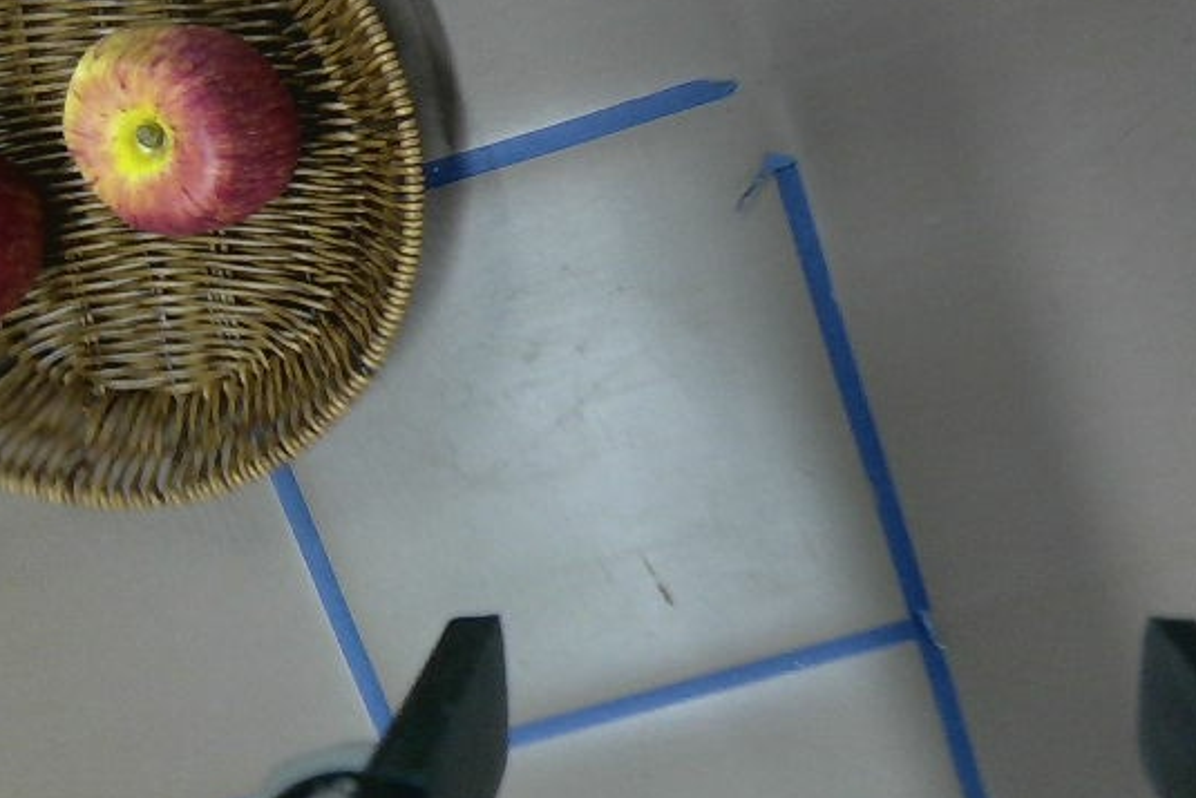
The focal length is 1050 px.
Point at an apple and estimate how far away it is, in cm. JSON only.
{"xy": [179, 117], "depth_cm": 34.8}
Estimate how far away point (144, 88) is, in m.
0.35
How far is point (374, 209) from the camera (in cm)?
39.6
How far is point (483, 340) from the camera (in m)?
0.42
